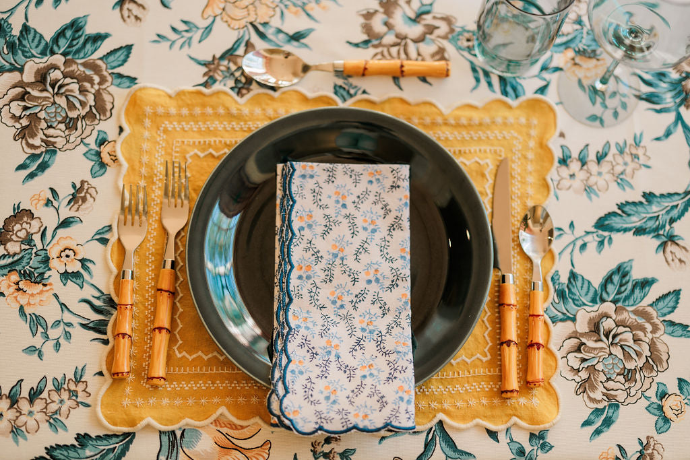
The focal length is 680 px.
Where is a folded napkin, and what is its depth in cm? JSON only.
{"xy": [342, 298], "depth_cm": 58.5}
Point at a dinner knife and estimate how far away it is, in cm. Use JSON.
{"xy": [506, 280], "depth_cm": 63.2}
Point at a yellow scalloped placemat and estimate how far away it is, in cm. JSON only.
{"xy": [191, 342], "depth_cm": 62.2}
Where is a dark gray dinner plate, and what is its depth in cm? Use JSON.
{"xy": [253, 234], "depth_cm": 63.2}
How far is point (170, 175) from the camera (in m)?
0.65
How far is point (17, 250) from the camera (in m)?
0.63
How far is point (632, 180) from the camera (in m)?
0.68
